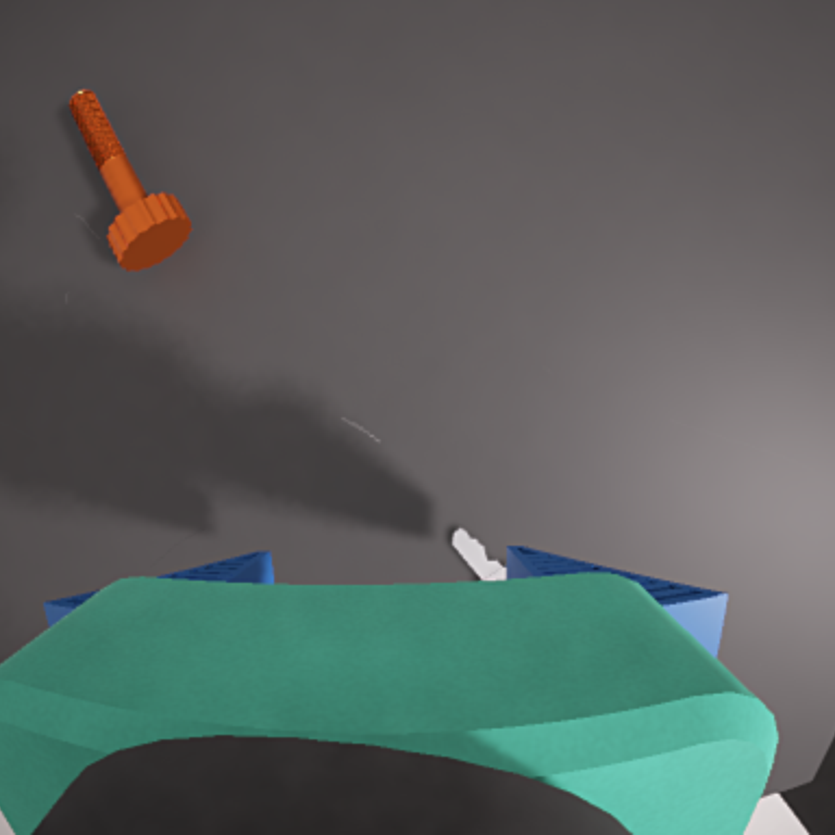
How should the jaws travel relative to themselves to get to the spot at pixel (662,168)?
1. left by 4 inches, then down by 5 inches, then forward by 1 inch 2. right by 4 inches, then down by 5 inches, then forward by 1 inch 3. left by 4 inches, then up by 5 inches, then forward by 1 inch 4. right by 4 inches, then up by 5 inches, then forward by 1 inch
4. right by 4 inches, then up by 5 inches, then forward by 1 inch
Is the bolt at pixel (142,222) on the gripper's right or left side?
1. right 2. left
2. left
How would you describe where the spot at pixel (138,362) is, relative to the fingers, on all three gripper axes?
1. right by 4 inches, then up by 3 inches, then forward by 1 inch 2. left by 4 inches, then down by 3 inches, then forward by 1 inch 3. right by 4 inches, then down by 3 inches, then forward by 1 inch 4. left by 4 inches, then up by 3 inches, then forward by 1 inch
4. left by 4 inches, then up by 3 inches, then forward by 1 inch
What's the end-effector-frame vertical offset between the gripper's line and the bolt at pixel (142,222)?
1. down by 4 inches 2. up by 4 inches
2. up by 4 inches
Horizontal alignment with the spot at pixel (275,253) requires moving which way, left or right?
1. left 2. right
1. left
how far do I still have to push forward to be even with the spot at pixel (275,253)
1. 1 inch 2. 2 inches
1. 1 inch
